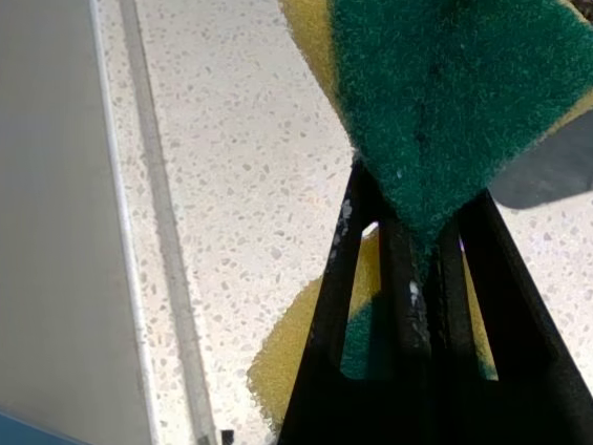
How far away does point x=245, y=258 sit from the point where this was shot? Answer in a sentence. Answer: From the lens, point x=245, y=258 is about 32.7 centimeters away.
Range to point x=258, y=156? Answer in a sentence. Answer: Relative to the camera, point x=258, y=156 sits at a depth of 35.3 centimeters.
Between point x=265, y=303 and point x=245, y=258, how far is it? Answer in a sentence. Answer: The vector from point x=245, y=258 to point x=265, y=303 has a length of 2.5 centimeters.
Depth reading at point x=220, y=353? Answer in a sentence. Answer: From the lens, point x=220, y=353 is about 30.8 centimeters away.
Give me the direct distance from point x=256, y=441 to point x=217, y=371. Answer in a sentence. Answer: The distance of point x=256, y=441 from point x=217, y=371 is about 3.5 centimeters.
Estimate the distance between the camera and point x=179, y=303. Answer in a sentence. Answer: The camera's distance to point x=179, y=303 comes out to 30.8 centimeters.
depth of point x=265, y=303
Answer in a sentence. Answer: The camera sees point x=265, y=303 at a depth of 31.6 centimeters.
